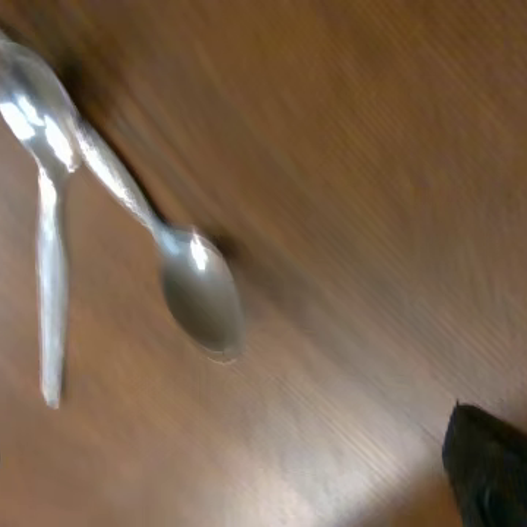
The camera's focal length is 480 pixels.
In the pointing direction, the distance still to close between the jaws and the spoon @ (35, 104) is 9.1 centimeters.
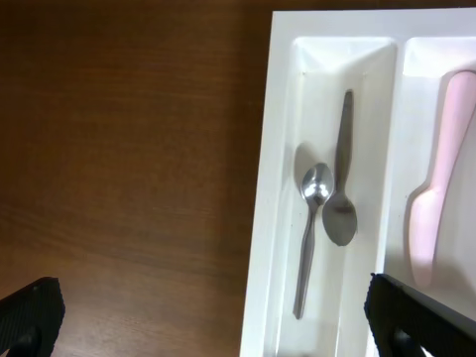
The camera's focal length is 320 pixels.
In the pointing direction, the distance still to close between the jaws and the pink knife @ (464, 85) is 18.8 centimeters.
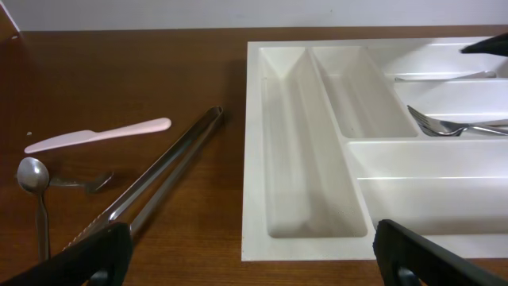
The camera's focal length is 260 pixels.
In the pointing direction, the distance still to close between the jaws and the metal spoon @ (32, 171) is 15.5 centimeters.
